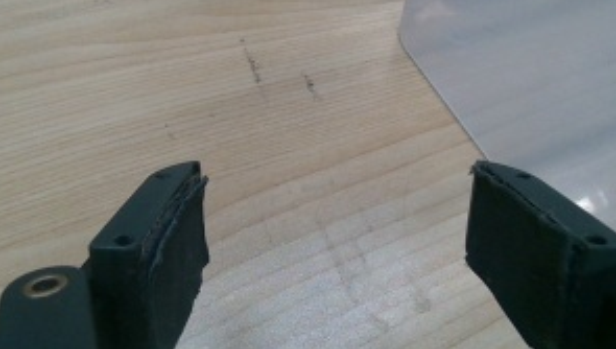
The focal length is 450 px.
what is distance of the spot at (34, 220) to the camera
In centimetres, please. Around 16 cm
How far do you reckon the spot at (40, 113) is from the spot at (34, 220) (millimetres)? Around 51 mm
